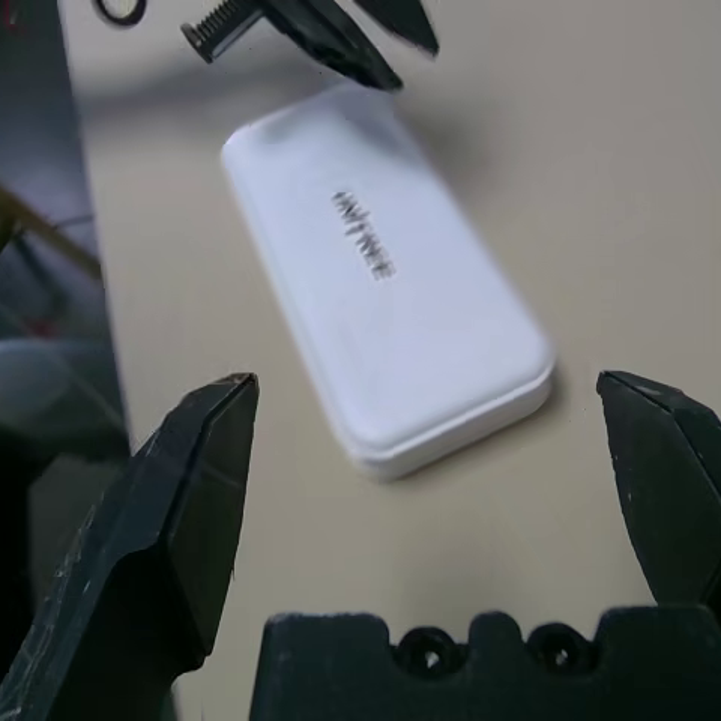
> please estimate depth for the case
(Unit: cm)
approx. 26.0 centimetres
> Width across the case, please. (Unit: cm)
approx. 9.3 centimetres
